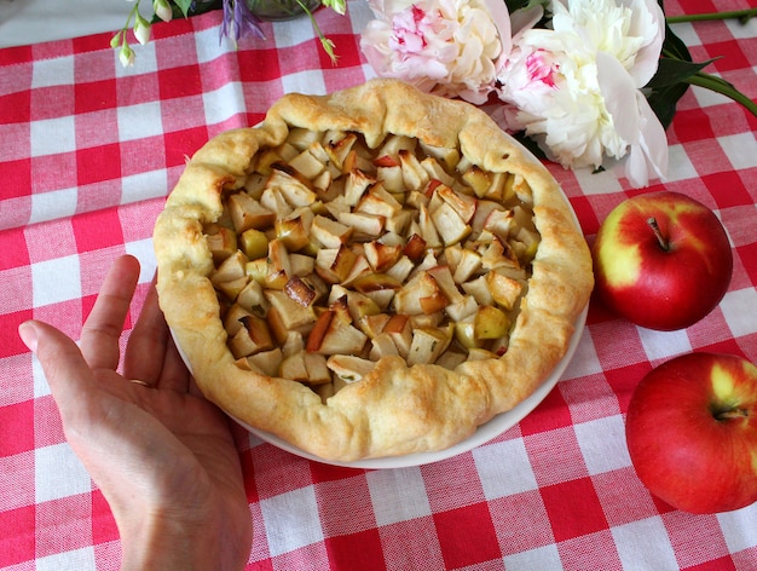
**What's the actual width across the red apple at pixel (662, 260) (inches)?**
Approximately 3.1 inches.

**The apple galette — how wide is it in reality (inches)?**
Best guess: 9.8 inches.

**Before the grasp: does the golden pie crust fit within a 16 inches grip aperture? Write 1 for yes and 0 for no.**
1

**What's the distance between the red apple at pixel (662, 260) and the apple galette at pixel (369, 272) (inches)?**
My estimate is 6.6 inches.

